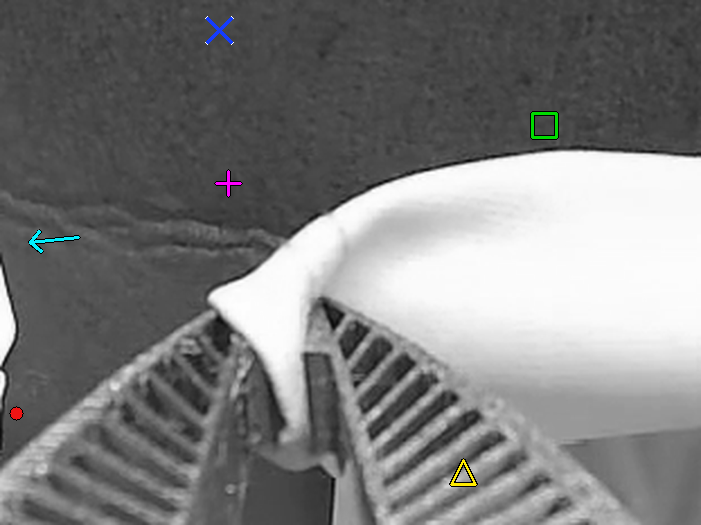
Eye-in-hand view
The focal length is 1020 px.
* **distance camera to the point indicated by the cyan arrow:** 32.5 centimeters.
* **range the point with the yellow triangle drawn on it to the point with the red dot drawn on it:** 25.2 centimeters.
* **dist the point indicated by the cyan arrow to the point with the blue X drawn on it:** 8.9 centimeters.
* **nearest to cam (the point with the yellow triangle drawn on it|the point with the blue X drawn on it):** The point with the yellow triangle drawn on it.
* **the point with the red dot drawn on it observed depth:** 32.2 centimeters.
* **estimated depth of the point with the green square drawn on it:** 31.4 centimeters.
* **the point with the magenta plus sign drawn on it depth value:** 32.2 centimeters.
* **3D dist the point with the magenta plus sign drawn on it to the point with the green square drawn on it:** 10.0 centimeters.
